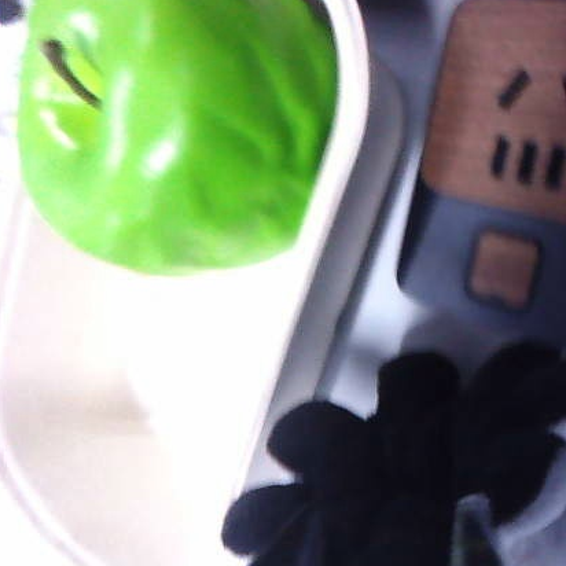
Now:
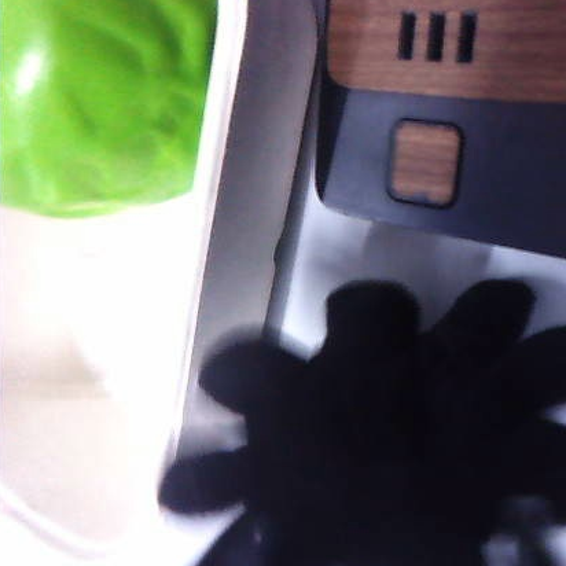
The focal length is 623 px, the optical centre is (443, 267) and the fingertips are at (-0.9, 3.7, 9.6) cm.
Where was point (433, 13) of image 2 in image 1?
[527, 143]
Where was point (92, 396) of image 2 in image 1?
[138, 433]
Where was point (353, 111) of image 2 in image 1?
[441, 215]
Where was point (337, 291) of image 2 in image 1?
[391, 362]
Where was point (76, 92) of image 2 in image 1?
[201, 180]
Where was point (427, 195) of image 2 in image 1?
[503, 299]
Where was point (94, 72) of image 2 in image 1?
[220, 163]
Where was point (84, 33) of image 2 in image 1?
[218, 131]
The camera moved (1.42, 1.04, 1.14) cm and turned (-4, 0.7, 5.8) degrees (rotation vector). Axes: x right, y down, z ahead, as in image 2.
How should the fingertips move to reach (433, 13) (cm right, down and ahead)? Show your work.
Same point in image 1: (527, 143)
Lens distortion: small
Without the rotation = (527, 143) rotated by (4, -0.7, -5.8) degrees = (505, 90)
Parallax in y = 90 - 13 = 77 px
Pixels from centre = 90 - 267 = -177 px
Depth = (focal length * move down - pixels from centre * move ahead) / parallax = (623 * 1.04 - (-177) * 1.14) / 77 = (647.92 - (-201.78)) / 77 = 849.7 / 77 = 11.0 cm
Right of the camera = (x - centre x) * depth / focal length = (433 - 443) * 11.0 / 623 = -0.2 cm
Down from the camera = (y - centre y) * depth / focal length = (13 - 267) * 11.0 / 623 = -4.5 cm
Offset = (right, down, depth) - fingertips = (-0.2, -4.5, 11.0) - (-0.9, 3.7, 9.6) = (0.7, -8.2, 1.4) cm
If I closed now, would that point be between the fingertips? no
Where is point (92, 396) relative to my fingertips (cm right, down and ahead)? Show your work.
Same point in image 1: (138, 433)
Lens distortion: small
Without the rotation = (138, 433) rotated by (4, -0.7, -5.8) degrees = (150, 418)
Parallax in x = 150 - 92 = 58 px
Pixels from centre = 150 - 443 = -293 px
Depth = (focal length * move right - pixels from centre * move ahead) / parallax = (623 * 1.42 - (-293) * 1.14) / 58 = (884.66 - (-334.02)) / 58 = 1218.68 / 58 = 21.0 cm
Right of the camera = (x - centre x) * depth / focal length = (92 - 443) * 21.0 / 623 = -11.8 cm
Down from the camera = (y - centre y) * depth / focal length = (396 - 267) * 21.0 / 623 = 4.3 cm
Offset = (right, down, depth) - fingertips = (-11.8, 4.3, 21.0) - (-0.9, 3.7, 9.6) = (-10.9, 0.6, 11.4) cm
If I closed now, would that point be between the fingertips? no
